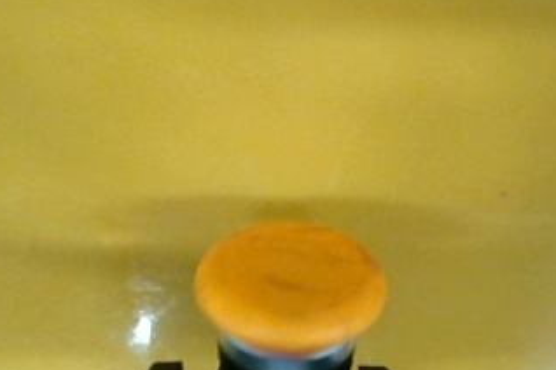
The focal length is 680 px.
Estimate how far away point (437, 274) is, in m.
0.182
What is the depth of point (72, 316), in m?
0.185
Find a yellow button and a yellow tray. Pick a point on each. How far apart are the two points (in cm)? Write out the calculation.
Yellow button: at (292, 288), depth ≈ 13.7 cm
Yellow tray: at (518, 18), depth ≈ 14.9 cm
Offset in the image plane ≈ 7.6 cm
Depth offset = 14.9 - 13.7 = 1.2 cm
Distance = sqrt(offset in the image plane^2 + depth offset^2) = sqrt(7.6^2 + 1.2^2) = 7.7 cm
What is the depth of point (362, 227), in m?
0.174
